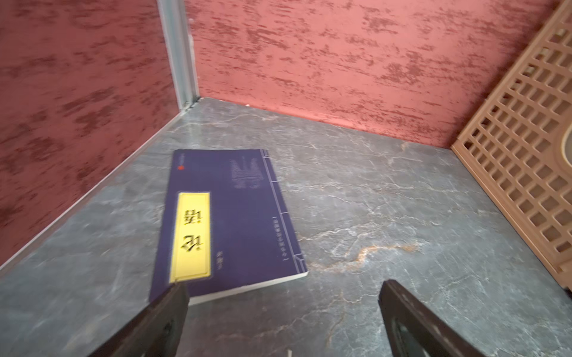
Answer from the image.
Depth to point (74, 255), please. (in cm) 17.8 cm.
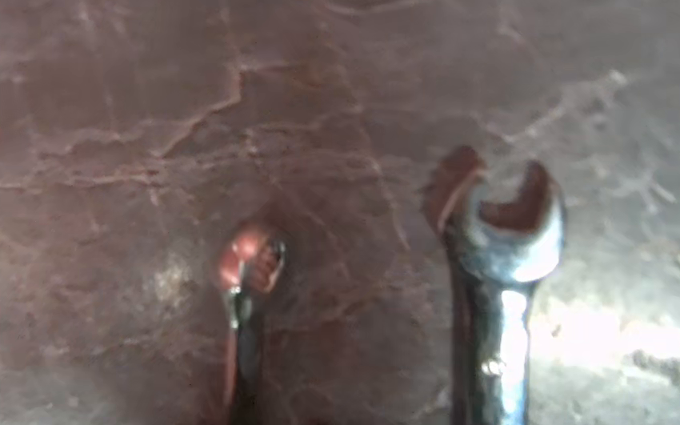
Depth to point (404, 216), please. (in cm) 8.6 cm.
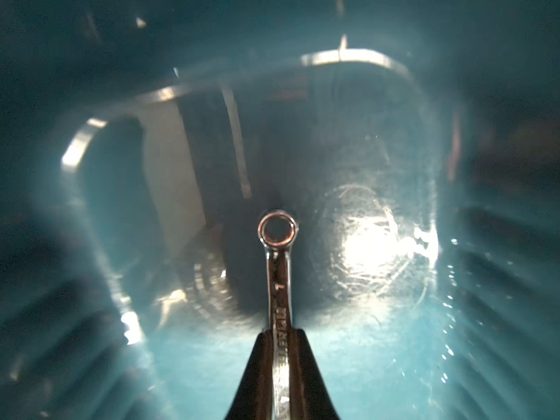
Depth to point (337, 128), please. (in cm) 7.8 cm.
